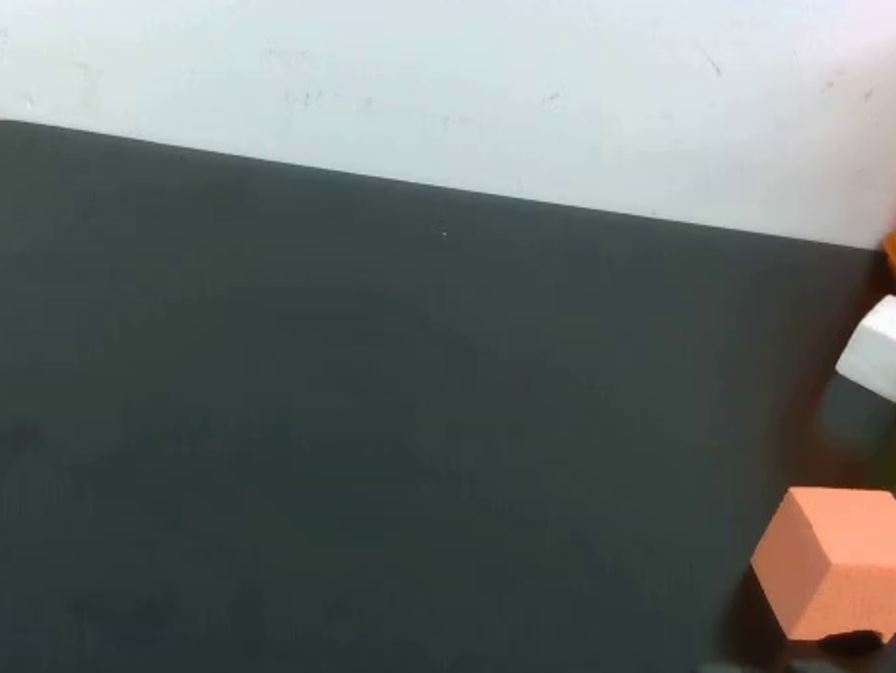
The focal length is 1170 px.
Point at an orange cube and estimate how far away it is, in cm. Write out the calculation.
Position in the image: (840, 559)
Edge pixels: (843, 630), (846, 488)
Size in the image = sqrt((846 - 843)^2 + (630 - 488)^2) = 142 px
Physical size ≈ 4.6 cm
Distance from the camera = focal length * physical size / size in the image = 1170 * 4.6 / 142 = 37.9 cm
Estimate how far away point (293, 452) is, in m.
0.428
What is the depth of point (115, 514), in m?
0.391
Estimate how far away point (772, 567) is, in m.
0.400
